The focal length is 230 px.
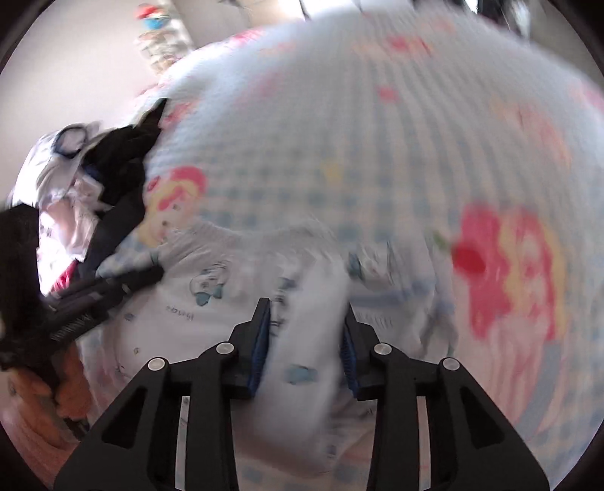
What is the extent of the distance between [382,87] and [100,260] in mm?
506

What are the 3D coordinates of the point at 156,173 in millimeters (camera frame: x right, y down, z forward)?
(-260, -132, 347)

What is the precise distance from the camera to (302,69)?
403 mm

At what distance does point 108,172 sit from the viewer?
0.930 feet

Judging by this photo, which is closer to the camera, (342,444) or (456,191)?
(342,444)

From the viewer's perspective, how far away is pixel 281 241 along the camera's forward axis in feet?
0.625

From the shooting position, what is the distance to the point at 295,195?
0.722 ft

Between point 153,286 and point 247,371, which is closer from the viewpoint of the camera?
point 247,371

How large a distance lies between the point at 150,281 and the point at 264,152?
200 millimetres

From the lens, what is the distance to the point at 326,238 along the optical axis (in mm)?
183

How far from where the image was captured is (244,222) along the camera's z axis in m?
0.221

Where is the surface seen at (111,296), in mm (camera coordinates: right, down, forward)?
(-179, 47, 162)

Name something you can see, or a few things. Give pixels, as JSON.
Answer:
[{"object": "shorts", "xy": [302, 358]}]

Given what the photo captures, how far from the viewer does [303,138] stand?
10.46 inches

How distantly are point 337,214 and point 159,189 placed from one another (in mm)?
286

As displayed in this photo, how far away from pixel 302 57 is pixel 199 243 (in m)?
0.536

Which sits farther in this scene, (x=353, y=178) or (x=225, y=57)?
(x=225, y=57)

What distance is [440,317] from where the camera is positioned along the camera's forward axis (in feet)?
0.430
